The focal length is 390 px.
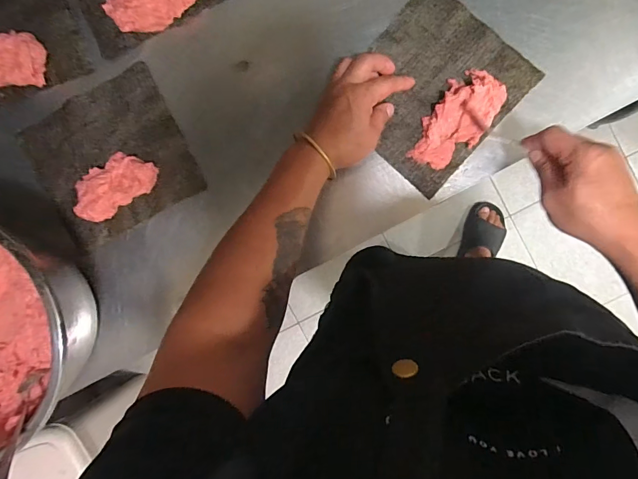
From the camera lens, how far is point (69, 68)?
1.793ft

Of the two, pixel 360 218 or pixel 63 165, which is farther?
pixel 63 165

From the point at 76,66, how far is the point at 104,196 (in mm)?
181

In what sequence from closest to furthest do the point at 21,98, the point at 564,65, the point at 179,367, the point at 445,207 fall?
1. the point at 179,367
2. the point at 564,65
3. the point at 21,98
4. the point at 445,207

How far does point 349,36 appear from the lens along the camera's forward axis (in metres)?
0.499

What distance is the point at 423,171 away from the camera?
0.487m

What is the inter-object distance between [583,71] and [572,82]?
17 mm

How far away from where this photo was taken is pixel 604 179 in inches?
13.27

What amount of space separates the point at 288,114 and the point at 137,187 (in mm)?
215

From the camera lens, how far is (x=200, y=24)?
517 mm

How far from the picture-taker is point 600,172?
1.106 ft

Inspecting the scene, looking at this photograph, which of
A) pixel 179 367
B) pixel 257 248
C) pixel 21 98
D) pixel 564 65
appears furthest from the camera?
pixel 21 98

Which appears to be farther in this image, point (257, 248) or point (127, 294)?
point (127, 294)

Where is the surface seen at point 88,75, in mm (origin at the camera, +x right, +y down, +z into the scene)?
(-302, -216, 546)

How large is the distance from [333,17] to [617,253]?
0.420 meters

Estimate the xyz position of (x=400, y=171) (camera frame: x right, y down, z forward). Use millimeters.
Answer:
(104, -86, 492)

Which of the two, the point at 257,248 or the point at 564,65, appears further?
the point at 564,65

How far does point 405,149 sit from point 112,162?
375 mm

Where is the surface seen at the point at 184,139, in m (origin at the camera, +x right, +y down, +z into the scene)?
(-0.174, -0.131, 0.532)

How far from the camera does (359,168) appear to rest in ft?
1.649

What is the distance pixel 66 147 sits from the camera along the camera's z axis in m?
0.564

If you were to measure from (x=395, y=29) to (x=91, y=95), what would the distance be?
40.8 centimetres

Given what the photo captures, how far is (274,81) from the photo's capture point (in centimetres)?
51.5
